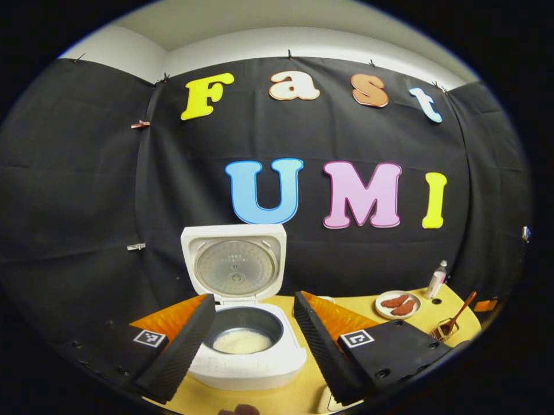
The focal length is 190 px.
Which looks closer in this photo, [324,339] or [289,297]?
[324,339]

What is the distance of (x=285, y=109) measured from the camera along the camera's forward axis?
0.71m

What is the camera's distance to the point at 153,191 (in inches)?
30.67

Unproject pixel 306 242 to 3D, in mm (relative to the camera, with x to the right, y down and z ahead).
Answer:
(126, 166, 748)

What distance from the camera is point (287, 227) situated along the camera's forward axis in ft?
2.47

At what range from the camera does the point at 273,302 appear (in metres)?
0.66

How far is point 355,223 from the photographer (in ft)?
2.35

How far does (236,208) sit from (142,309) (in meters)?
0.85

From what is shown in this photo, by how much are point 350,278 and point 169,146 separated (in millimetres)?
1114

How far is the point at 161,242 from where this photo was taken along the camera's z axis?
0.79 m

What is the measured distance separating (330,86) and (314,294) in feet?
3.61

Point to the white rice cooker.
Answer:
(251, 360)

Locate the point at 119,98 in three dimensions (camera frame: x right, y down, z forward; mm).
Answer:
(-813, -692, 542)

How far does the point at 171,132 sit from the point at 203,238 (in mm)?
748

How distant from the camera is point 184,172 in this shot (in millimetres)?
765

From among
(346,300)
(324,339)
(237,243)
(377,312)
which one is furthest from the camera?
(346,300)

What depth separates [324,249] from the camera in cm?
74.1

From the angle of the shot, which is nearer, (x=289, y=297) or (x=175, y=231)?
(x=289, y=297)
